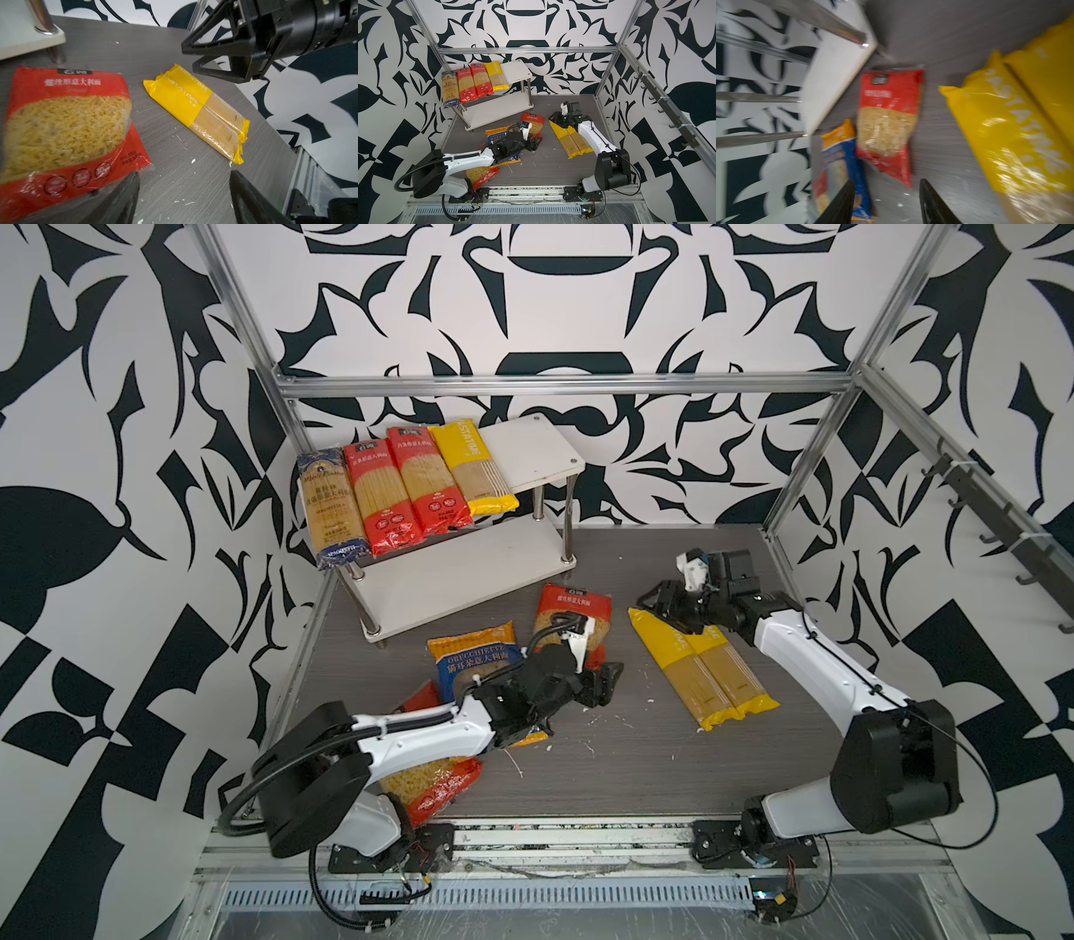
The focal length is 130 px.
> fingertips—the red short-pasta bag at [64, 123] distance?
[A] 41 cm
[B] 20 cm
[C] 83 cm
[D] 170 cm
[B] 20 cm
